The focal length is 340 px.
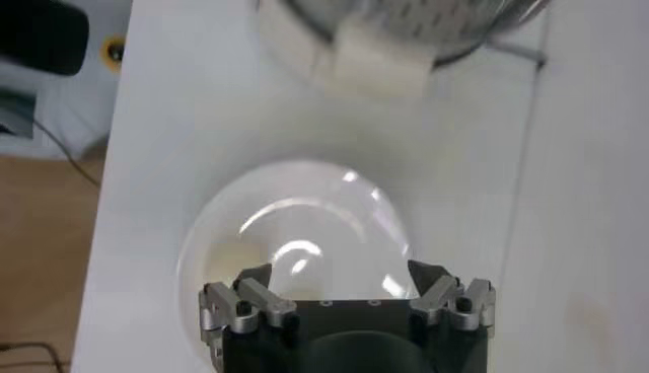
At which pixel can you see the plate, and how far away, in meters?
[204, 243], 0.415 meters

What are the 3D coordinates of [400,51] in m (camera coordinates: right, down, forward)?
(0.057, -0.110, 0.266)

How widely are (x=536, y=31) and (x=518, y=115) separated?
13.7 cm

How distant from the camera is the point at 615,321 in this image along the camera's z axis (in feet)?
1.279

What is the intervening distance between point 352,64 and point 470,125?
316 millimetres

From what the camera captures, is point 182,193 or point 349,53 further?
point 182,193

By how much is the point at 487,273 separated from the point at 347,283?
0.231m

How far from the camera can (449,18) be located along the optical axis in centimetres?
25.5

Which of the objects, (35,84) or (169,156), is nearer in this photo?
(169,156)

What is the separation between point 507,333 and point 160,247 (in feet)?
1.720

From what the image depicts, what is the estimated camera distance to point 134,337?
16.22 inches

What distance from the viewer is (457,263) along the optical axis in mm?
515

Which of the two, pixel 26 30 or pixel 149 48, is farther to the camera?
pixel 26 30

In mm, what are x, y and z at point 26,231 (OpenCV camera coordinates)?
(-948, 129, 1048)

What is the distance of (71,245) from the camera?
1.075 meters

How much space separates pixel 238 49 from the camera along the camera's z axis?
0.431 meters

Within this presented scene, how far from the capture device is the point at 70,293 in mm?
1082

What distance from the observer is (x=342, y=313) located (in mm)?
156
